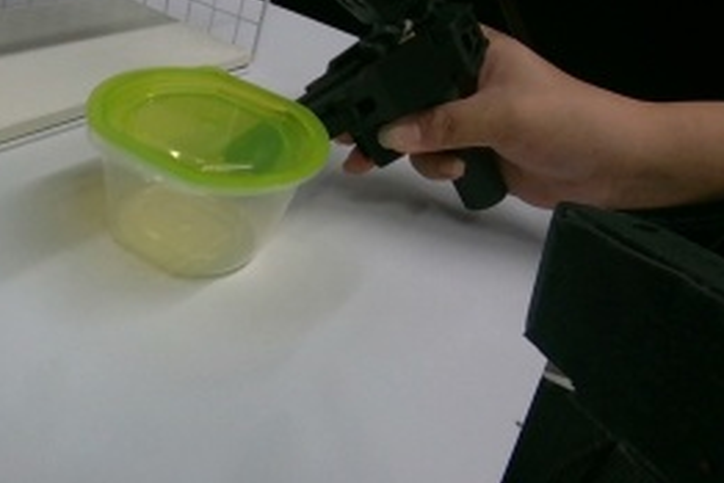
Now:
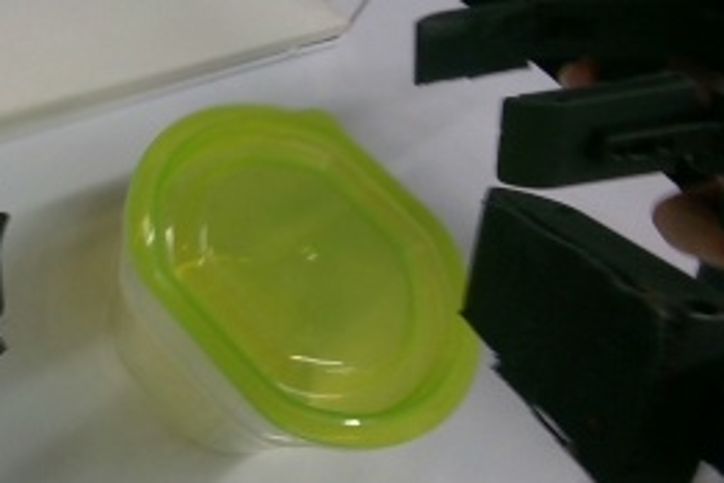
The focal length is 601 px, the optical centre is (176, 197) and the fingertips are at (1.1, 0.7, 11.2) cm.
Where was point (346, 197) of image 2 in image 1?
[233, 103]
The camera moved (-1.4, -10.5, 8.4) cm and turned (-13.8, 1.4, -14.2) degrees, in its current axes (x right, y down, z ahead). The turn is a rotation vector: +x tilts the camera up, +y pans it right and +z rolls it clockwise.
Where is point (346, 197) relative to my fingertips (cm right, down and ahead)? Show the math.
Match in image 1: (233, 103)
Lens distortion: small
With the camera's turn undone = (233, 103) rotated by (13.8, -1.4, 14.2) degrees = (263, -35)
Shift in y = -35 - 197 = -232 px
Pixels from centre = -35 - 197 = -232 px
Depth = (focal length * move down - pixels from centre * move ahead) / shift = (601 * (-10.5) - (-232) * 8.4) / (-232) = (-6310.5 - (-1948.8)) / (-232) = -4361.7 / (-232) = 18.8 cm
Right of the camera = (x - centre x) * depth / focal length = (346 - 176) * 18.8 / 601 = 5.3 cm
Down from the camera = (y - centre y) * depth / focal length = (197 - 197) * 18.8 / 601 = 0.0 cm
Offset = (right, down, depth) - fingertips = (5.3, 0.0, 18.8) - (1.1, 0.7, 11.2) = (4.2, -0.7, 7.6) cm
Would closing now pinch that exact spot? no
